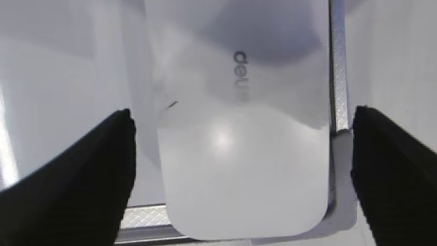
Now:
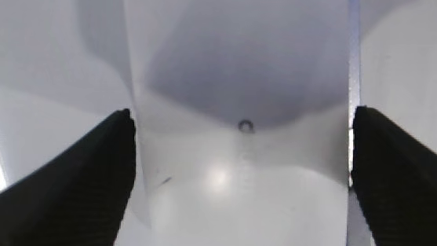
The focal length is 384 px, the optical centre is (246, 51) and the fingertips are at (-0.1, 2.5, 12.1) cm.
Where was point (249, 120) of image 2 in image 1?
[243, 52]
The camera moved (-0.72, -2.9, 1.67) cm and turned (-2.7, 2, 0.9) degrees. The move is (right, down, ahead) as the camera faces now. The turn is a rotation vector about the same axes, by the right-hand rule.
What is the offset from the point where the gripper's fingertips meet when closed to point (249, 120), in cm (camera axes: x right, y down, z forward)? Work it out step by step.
In image 1: (243, 52)
Lens distortion: small
Corrected for the turn = (243, 52) rotated by (2.7, -2, -0.9) degrees = (229, 34)
Disparity in y = 34 - 120 = -86 px
Pixels from centre = 34 - 51 = -17 px
Depth = (focal length * move down - pixels from centre * move ahead) / disparity = (384 * (-2.9) - (-17) * 1.67) / (-86) = (-1113.6 - (-28.39)) / (-86) = -1085.21 / (-86) = 12.6 cm
Right of the camera = (x - centre x) * depth / focal length = (249 - 246) * 12.6 / 384 = 0.1 cm
Down from the camera = (y - centre y) * depth / focal length = (120 - 51) * 12.6 / 384 = 2.3 cm
From the fingertips = (right, down, depth) - fingertips = (0.1, 2.3, 12.6) - (-0.1, 2.5, 12.1) = (0.2, -0.2, 0.5) cm
Between the fingers? maybe
